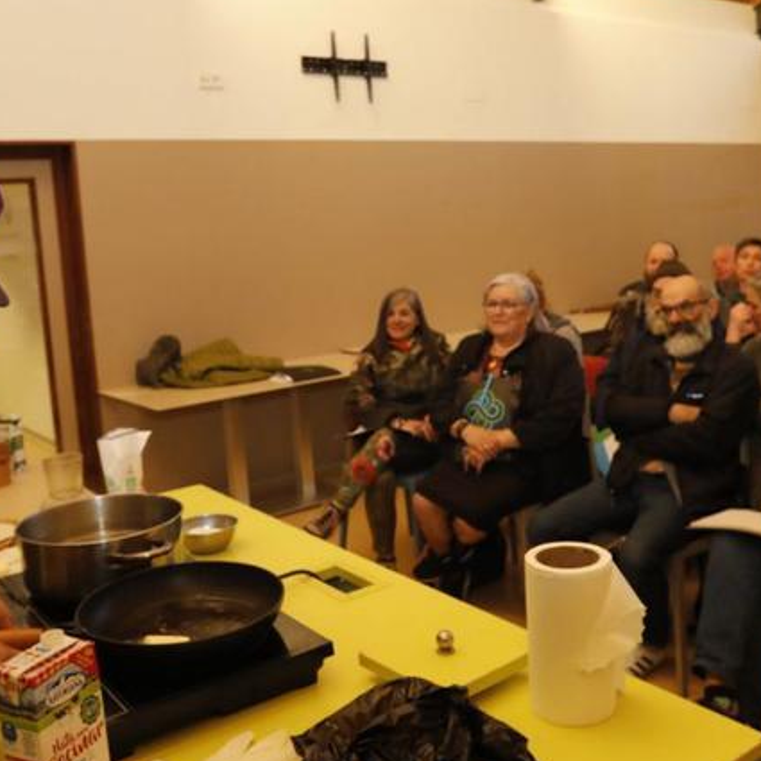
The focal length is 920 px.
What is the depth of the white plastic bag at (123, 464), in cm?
194.7
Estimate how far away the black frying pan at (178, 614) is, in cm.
127.0
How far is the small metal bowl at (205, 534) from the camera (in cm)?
177.7
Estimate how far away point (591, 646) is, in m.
1.116
